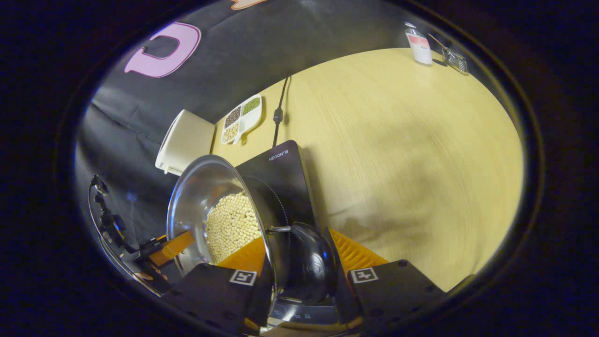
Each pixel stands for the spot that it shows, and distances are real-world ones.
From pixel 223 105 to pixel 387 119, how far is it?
0.496m

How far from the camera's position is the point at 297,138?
0.283 metres

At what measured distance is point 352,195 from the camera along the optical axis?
0.660ft

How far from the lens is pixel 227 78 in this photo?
0.327 meters

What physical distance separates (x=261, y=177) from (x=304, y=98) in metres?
0.239

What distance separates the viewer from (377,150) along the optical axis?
203mm

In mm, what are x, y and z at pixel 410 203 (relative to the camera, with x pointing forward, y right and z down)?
(157, 148, 48)

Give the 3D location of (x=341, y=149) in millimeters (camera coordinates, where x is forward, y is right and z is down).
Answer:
(233, 67, -41)

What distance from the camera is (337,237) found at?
4.91 inches

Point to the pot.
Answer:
(201, 186)

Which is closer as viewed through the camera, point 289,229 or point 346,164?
point 289,229

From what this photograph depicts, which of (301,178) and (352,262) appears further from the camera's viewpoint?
(301,178)

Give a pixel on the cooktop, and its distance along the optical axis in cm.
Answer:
(281, 177), 20.4 cm

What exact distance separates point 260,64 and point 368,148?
1.296 ft

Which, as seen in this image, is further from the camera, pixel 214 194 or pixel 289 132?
pixel 289 132

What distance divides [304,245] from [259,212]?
1.79 inches

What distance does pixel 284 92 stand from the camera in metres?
0.355

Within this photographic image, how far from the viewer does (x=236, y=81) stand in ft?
1.154

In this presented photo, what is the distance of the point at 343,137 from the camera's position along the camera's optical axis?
9.36 inches
